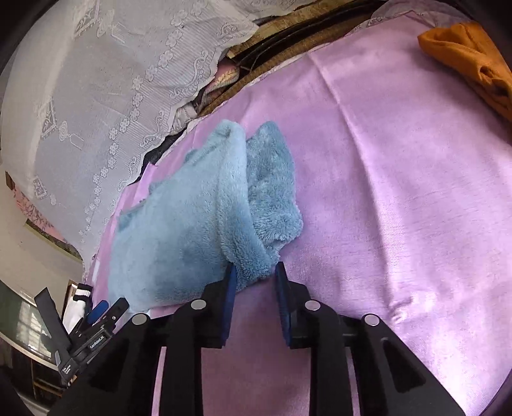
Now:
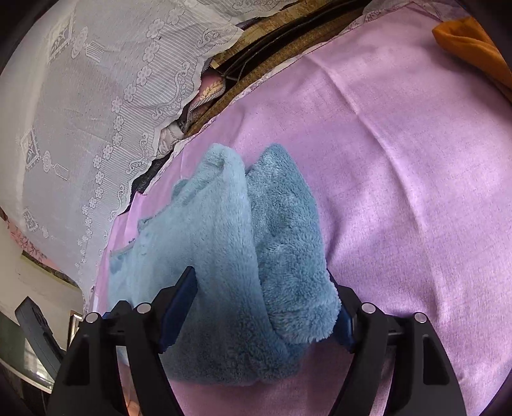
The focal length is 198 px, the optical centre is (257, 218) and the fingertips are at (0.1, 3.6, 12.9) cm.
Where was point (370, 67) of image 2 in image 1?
[356, 67]
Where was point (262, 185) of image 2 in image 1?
[256, 149]
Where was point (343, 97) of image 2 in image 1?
[329, 89]
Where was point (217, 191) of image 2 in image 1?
[222, 153]
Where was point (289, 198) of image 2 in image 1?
[274, 157]
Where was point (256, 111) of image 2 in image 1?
[261, 97]
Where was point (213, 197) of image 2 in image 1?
[219, 157]
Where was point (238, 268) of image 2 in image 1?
[234, 199]
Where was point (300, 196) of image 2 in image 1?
[282, 156]
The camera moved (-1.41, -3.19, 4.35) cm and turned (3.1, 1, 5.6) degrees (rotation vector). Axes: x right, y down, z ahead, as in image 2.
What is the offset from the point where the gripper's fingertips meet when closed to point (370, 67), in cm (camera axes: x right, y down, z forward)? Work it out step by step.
Match in image 1: (356, 67)
Lens distortion: too large to triangulate
Depth by eye ≈ 12.5 cm
Right of the camera ≈ 11.0 cm
Down from the camera ≈ -14.6 cm
From the fingertips = (right, down, depth) - fingertips = (11.0, -14.6, 12.5) - (0.1, 3.6, 12.9) = (10.9, -18.2, -0.4) cm
Would closing now pinch that exact spot? no
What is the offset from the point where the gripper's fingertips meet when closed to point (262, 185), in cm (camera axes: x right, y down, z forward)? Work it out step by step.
Match in image 1: (256, 149)
Lens distortion: too large to triangulate
Depth by eye ≈ 13.8 cm
Right of the camera = (x - centre x) · depth / focal length = (262 - 257) · 13.8 / 198 = 0.3 cm
Down from the camera = (y - centre y) · depth / focal length = (185 - 218) · 13.8 / 198 = -2.3 cm
From the fingertips = (right, down, depth) - fingertips = (0.3, -2.3, 13.8) - (0.1, 3.6, 12.9) = (0.2, -5.9, 0.9) cm
Would closing now pinch that exact spot? no
